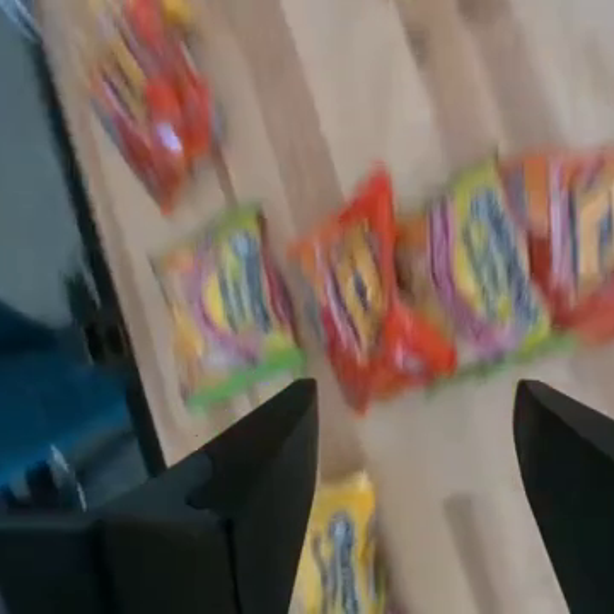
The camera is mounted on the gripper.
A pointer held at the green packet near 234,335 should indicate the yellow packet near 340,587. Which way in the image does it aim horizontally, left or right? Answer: right
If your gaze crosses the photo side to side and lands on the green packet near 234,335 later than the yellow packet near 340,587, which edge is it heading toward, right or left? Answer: left
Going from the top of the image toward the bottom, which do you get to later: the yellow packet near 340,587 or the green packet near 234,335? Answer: the yellow packet
